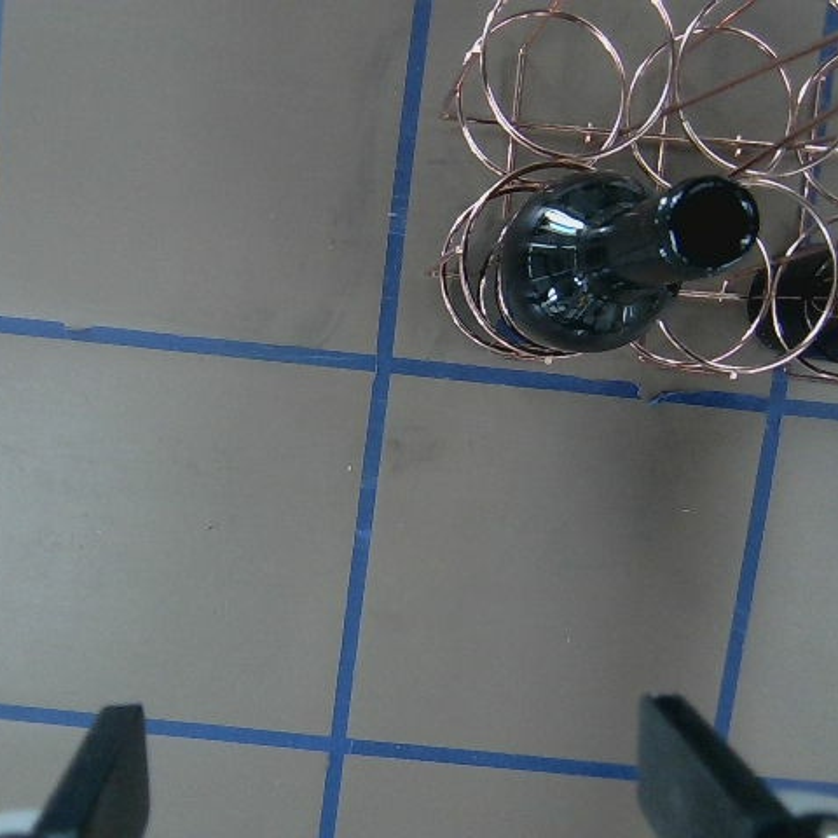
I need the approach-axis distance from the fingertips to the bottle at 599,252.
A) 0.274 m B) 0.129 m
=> B) 0.129 m
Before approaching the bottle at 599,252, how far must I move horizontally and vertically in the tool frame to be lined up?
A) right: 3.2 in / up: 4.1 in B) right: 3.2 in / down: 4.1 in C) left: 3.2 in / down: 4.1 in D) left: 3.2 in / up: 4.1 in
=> A) right: 3.2 in / up: 4.1 in
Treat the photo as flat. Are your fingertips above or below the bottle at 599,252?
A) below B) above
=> A) below
